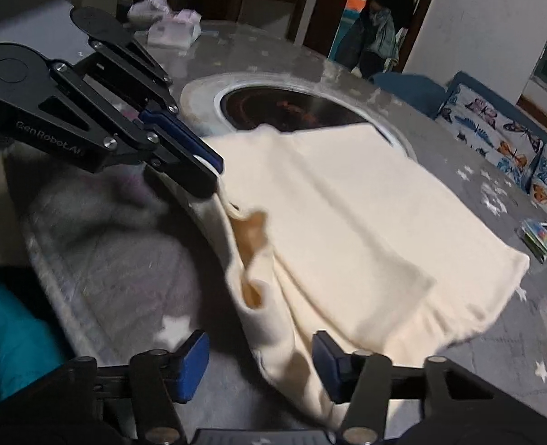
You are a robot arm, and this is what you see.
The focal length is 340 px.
| more remote of pixel (372, 160) and pixel (424, 31) | pixel (424, 31) |
| pixel (81, 64) ↔ pixel (424, 31) distance | 235.3 centimeters |
| distance from camera to pixel (155, 292) | 18.6 centimeters |
| pixel (384, 141)–pixel (155, 292) distance | 35.6 centimeters |
| greater camera distance (pixel (384, 141), pixel (136, 153)) | pixel (384, 141) |
| pixel (81, 64) distance to camera | 14.7 centimeters |
| camera depth of pixel (292, 360) | 15.5 centimeters |
